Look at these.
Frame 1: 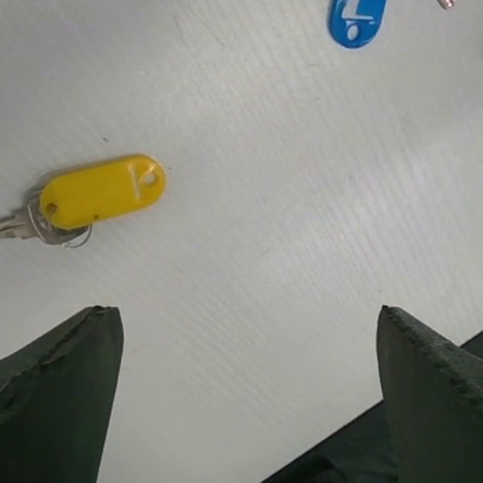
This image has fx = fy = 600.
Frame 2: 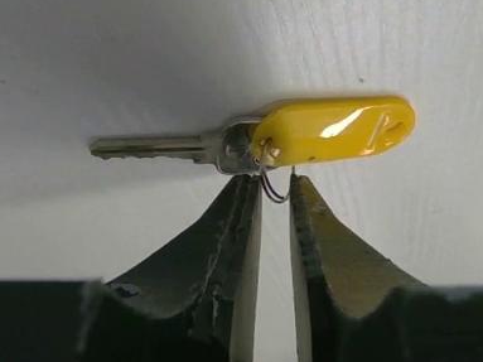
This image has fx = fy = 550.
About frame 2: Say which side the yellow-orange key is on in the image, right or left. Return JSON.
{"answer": "right"}
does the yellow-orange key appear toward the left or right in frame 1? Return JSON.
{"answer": "left"}
